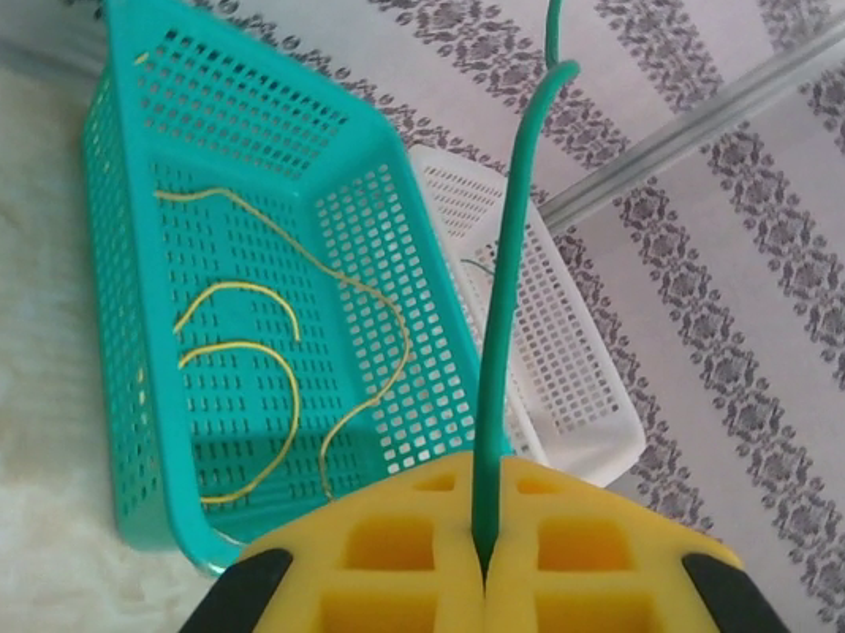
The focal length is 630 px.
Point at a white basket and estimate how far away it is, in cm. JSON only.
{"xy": [572, 415], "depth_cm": 71.3}
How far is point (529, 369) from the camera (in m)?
0.743
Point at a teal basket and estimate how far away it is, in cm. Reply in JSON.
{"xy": [198, 109], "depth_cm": 45.6}
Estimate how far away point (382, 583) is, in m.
0.060
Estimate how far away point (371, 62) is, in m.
0.558
